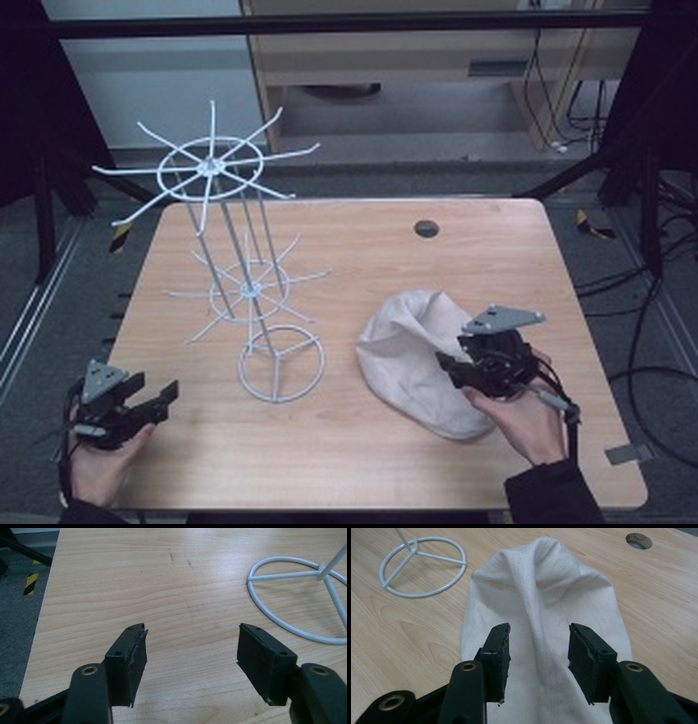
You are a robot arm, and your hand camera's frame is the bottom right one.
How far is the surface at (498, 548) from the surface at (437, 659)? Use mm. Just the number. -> 214
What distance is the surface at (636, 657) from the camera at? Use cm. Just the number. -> 22.6
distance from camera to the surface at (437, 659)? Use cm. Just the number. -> 21.8
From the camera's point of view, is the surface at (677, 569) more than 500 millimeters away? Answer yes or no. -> No.
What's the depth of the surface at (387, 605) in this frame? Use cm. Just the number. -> 25.4
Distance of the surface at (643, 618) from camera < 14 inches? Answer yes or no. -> Yes.
